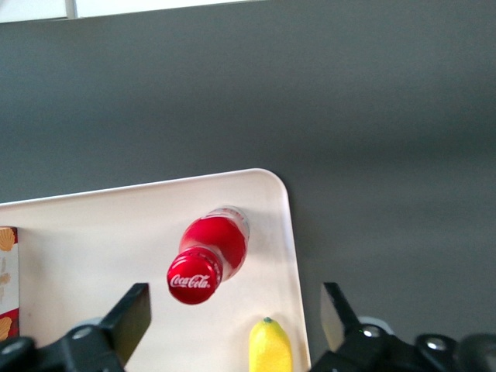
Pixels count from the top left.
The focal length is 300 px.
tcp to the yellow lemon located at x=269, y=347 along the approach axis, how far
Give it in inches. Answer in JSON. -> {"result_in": 5.0}
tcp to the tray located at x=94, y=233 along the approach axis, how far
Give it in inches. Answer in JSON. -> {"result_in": 7.1}
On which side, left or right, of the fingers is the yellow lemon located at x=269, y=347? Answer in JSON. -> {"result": "right"}
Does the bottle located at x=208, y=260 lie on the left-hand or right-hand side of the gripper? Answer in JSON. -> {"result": "left"}
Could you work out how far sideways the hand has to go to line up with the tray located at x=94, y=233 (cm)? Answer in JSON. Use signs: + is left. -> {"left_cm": 17.0}
